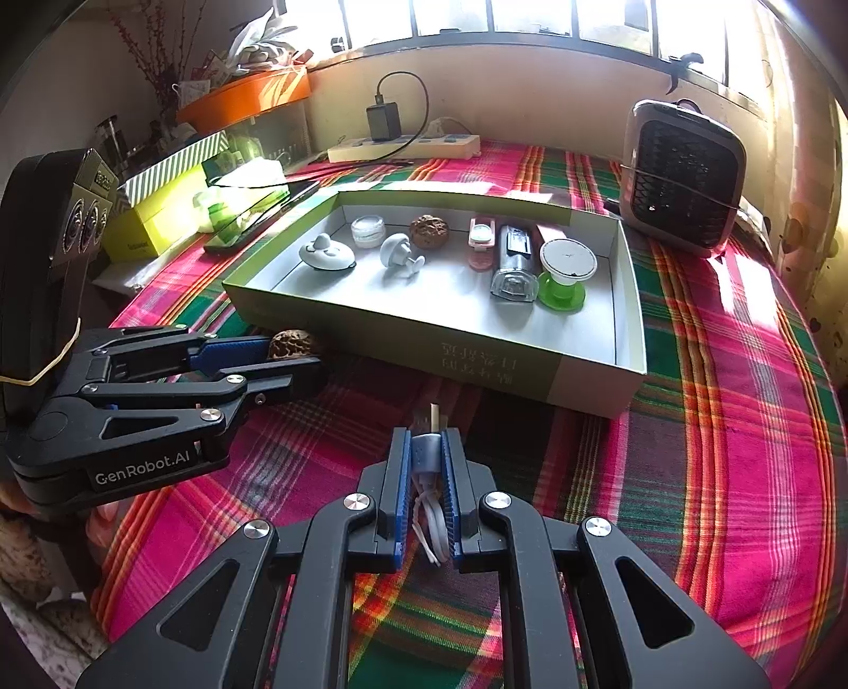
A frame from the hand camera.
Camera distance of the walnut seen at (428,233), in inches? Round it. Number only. 9
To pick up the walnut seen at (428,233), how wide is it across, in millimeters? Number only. 28
